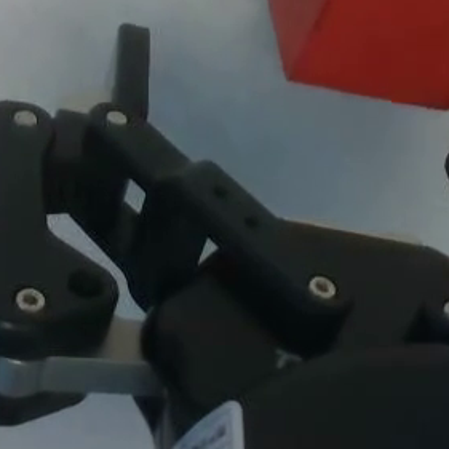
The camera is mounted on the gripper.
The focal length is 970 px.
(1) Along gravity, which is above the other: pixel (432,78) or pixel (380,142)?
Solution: Pixel (432,78).
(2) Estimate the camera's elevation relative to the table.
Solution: 26.3 cm.
